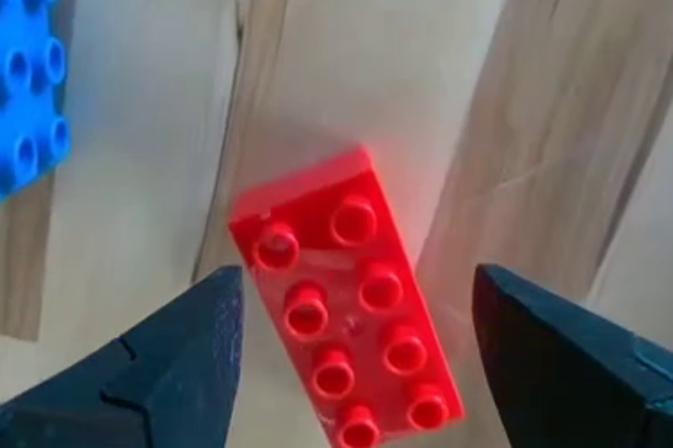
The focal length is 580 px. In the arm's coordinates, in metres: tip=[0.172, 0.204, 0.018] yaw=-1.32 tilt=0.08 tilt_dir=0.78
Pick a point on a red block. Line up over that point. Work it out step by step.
Red block: at (344, 299)
Spot straight below the gripper: (363, 267)
Error right in the image: about -0.004 m
Error up in the image: about -0.008 m
Image right, in the arm's axes = (cos(yaw), sin(yaw)) = (cos(-1.32), sin(-1.32)) = (0.248, -0.969)
Image up, in the arm's axes = (-sin(yaw), cos(yaw)) = (0.969, 0.248)
Move = error right * image right + error up * image up = -0.004 * (0.248, -0.969) + (-0.008) * (0.969, 0.248) = (-0.009, 0.002) m
Goal = tip + move = (0.172, 0.204) + (-0.009, 0.002) = (0.163, 0.206) m
Length of the move = sqrt((-0.009)^2 + 0.002^2) = 0.009 m
Lined up before moving (within 0.02 m)? 0.009 < 0.02, so yes
